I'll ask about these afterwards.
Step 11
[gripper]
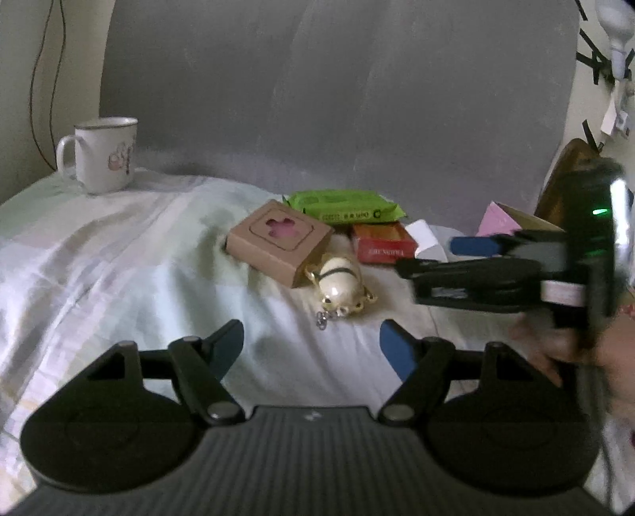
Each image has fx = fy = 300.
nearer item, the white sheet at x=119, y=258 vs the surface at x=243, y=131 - the white sheet at x=119, y=258
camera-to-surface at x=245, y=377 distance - 5.7 inches
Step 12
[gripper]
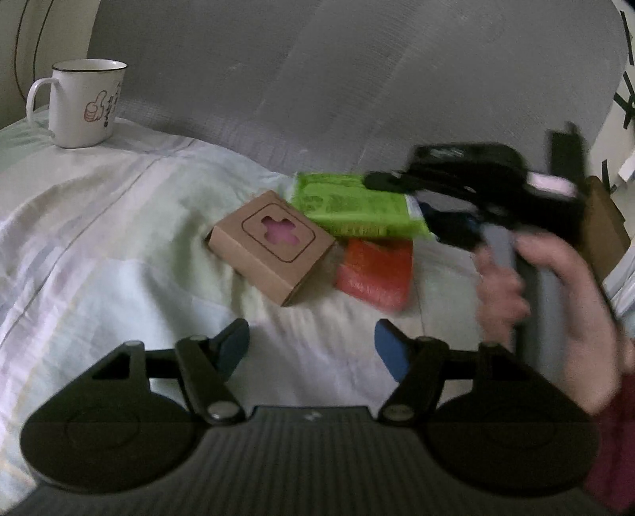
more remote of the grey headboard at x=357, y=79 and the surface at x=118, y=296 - the grey headboard at x=357, y=79
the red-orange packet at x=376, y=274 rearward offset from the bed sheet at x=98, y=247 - 2.8 inches
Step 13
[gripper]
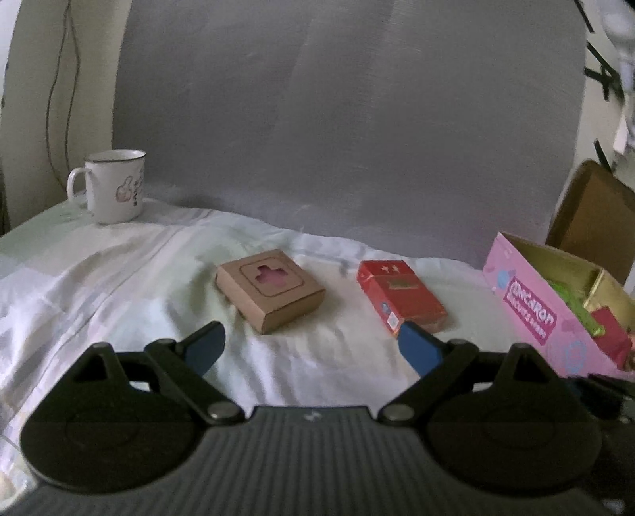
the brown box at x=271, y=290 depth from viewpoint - 8.9 inches
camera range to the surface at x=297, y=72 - 13.4 inches
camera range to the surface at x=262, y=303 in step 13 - 8.3 inches
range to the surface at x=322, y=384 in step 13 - 7.2 inches
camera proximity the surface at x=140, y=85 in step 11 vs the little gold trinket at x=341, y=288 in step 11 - the little gold trinket at x=341, y=288 in step 11
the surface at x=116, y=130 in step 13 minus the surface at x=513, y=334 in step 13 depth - 4.7 inches
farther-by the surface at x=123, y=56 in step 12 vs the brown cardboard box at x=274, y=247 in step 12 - 3.0 inches
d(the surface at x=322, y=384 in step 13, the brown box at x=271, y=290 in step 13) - 3.2 inches
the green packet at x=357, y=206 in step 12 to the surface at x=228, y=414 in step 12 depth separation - 6.7 inches
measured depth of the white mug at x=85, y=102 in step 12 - 7.6 inches
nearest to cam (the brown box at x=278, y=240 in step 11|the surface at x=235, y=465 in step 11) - the surface at x=235, y=465 in step 11
